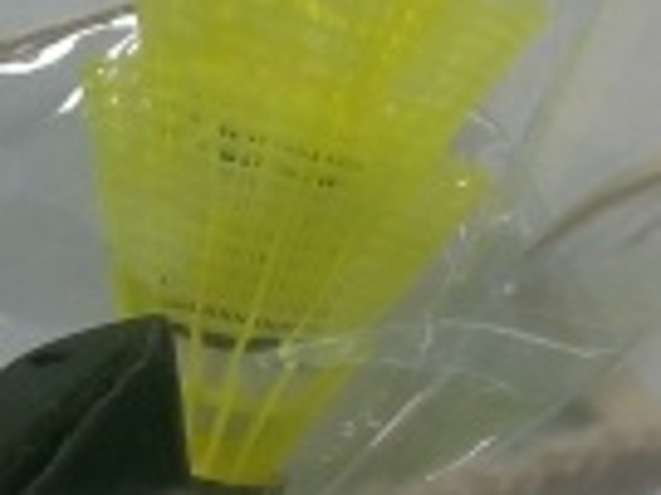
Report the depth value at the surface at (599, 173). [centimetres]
24.6cm
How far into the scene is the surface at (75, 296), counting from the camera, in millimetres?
240mm
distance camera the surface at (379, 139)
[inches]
6.1in
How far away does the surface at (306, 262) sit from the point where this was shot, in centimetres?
15.5cm
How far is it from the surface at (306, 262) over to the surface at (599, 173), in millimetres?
114mm
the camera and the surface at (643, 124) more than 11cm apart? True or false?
true
